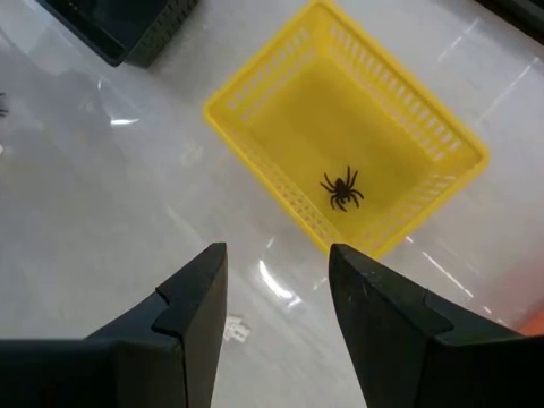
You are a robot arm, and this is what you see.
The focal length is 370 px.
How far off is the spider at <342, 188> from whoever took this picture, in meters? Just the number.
0.287
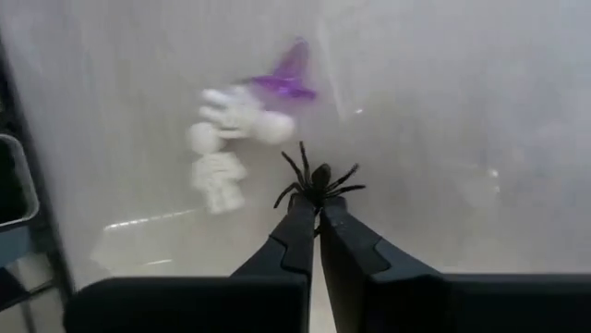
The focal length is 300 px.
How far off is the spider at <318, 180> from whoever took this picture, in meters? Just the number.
0.109
